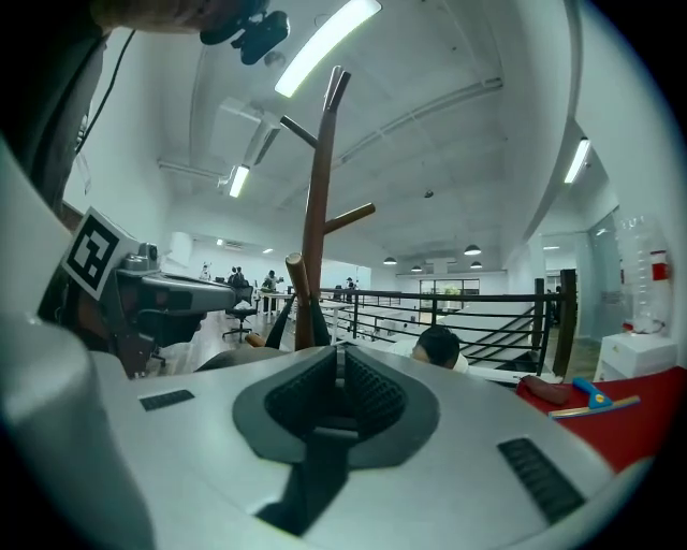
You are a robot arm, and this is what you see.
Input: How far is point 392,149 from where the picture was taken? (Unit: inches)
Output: Approx. 97.7 in.
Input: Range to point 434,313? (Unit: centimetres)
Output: Approx. 191.9 cm.
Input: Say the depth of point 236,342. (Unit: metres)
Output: Approx. 2.378 m.
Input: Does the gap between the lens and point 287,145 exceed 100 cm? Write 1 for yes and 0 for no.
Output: 1
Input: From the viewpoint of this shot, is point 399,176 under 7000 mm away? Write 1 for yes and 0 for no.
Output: 1
